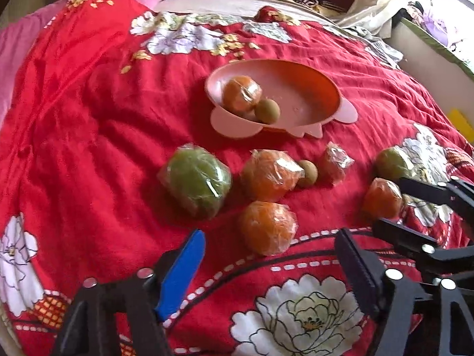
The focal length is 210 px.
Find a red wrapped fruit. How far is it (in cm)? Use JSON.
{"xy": [335, 163], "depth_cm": 17.7}
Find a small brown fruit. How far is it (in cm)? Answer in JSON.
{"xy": [267, 110], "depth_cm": 19.8}
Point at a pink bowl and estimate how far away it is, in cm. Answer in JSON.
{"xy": [303, 81], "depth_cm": 25.6}
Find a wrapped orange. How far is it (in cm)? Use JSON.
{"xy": [269, 227], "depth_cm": 12.4}
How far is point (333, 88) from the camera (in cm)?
23.7
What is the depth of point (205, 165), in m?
0.135
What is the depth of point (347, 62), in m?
0.332
